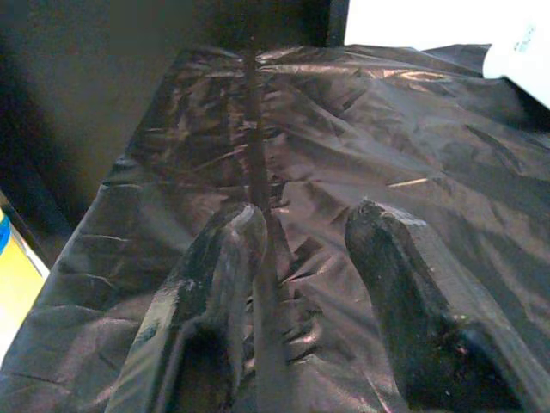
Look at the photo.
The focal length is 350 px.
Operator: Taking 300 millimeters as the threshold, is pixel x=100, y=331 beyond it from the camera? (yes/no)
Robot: No.
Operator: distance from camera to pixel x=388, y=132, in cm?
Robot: Roughly 32.5 centimeters.
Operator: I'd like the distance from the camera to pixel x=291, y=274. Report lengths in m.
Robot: Roughly 0.209 meters.
